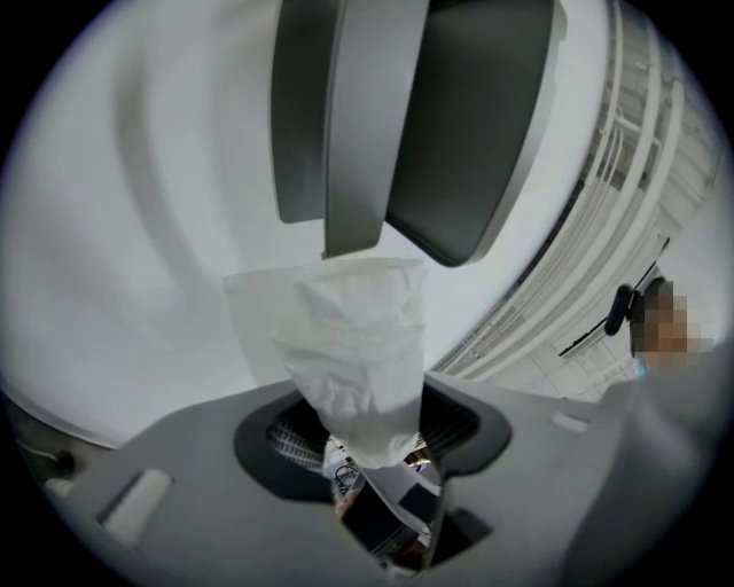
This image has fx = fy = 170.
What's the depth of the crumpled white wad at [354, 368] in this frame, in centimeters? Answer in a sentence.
From the lens, the crumpled white wad at [354, 368] is about 6.5 cm away.

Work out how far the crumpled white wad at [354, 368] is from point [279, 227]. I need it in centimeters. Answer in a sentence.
The crumpled white wad at [354, 368] and point [279, 227] sit about 10.4 cm from each other.

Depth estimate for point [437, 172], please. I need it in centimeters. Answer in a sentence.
The depth of point [437, 172] is 8.1 cm.

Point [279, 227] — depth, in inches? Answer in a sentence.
Point [279, 227] is at a depth of 4.3 in.

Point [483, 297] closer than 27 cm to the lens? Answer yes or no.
no

